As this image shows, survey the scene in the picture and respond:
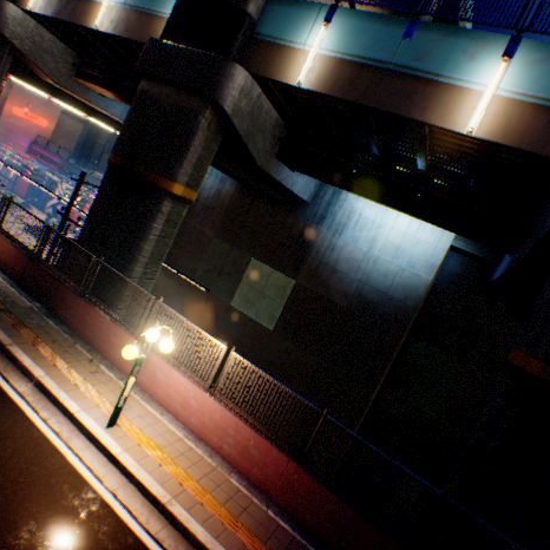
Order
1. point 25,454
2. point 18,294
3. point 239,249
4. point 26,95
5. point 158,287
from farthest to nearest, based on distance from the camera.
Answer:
point 26,95 → point 158,287 → point 239,249 → point 18,294 → point 25,454

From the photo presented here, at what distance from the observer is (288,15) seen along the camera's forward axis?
11437 millimetres

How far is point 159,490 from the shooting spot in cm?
716

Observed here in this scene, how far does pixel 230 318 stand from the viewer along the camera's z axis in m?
21.8

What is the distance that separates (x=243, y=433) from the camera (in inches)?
337

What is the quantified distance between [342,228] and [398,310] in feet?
16.2

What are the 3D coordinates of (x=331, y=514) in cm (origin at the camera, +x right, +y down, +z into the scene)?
(111, 468, 767)

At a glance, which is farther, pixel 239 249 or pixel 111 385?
pixel 239 249

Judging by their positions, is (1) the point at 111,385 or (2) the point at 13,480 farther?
(1) the point at 111,385

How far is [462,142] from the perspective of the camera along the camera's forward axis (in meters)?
10.4

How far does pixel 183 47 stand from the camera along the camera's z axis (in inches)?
475

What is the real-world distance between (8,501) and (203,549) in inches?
123

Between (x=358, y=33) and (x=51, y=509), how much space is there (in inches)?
506

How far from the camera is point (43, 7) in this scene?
16.7 meters

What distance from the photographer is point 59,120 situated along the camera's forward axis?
54266mm

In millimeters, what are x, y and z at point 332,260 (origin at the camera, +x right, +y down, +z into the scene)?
(2973, -811, 19502)

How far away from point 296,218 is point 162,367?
12774mm

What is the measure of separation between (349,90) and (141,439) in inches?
406

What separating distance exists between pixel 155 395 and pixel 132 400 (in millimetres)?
552

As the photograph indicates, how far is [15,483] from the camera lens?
6276 mm

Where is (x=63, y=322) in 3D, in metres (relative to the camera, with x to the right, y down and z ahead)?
(-6.19, 1.37, 11.19)

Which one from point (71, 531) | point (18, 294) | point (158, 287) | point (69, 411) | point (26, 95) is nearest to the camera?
point (71, 531)

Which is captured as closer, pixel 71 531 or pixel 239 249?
pixel 71 531
